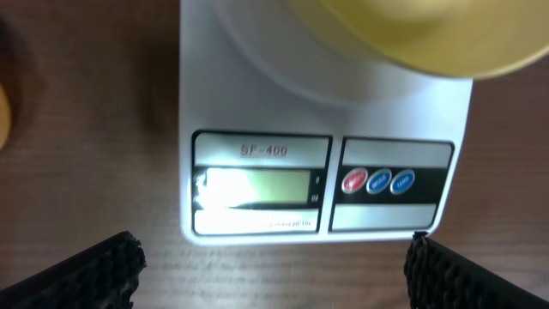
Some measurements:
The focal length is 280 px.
Q: How far ahead of the fingertips is the yellow scoop at 450,38, measured along the gripper's pointing direction? Use millimetres. Answer in a sentence.
A: The along-axis distance from the fingertips to the yellow scoop at 450,38 works out to 51 mm.
Q: Could you tell me the side and height adjustment to line the gripper up with the yellow scoop at 450,38? Use millimetres. Answer in a sentence.
A: To line the gripper up with the yellow scoop at 450,38, it should move 71 mm right and 65 mm up.
